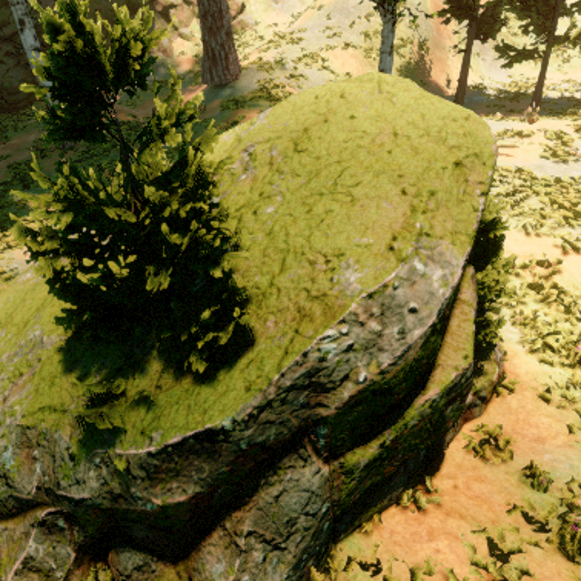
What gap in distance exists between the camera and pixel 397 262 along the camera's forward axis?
5634 millimetres

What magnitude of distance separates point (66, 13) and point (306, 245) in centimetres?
342

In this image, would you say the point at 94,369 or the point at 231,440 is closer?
the point at 231,440

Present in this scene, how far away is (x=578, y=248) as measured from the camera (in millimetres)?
12495

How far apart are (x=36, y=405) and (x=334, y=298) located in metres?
4.39

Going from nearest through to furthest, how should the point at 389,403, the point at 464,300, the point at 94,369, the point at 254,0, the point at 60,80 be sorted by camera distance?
the point at 60,80, the point at 389,403, the point at 94,369, the point at 464,300, the point at 254,0

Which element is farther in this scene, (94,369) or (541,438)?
(541,438)

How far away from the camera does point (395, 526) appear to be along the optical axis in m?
7.05

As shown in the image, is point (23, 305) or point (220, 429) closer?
point (220, 429)

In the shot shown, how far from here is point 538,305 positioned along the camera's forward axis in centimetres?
1142

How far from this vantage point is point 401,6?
95.7ft

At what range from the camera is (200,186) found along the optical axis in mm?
5345

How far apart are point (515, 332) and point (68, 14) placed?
31.7 ft

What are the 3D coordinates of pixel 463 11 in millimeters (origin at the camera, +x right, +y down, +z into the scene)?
(7231, -11908, 23765)

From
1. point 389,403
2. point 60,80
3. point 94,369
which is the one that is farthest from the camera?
point 94,369

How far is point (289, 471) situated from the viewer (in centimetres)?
582

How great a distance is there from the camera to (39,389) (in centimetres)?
656

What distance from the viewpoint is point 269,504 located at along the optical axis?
19.2ft

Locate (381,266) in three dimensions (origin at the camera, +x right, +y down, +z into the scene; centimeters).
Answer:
(96, -23, 564)

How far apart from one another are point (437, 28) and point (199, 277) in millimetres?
29420

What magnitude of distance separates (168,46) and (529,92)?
22.0 meters

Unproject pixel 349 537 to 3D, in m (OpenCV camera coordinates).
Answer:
(0.82, 3.57, 6.94)

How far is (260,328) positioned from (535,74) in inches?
1266
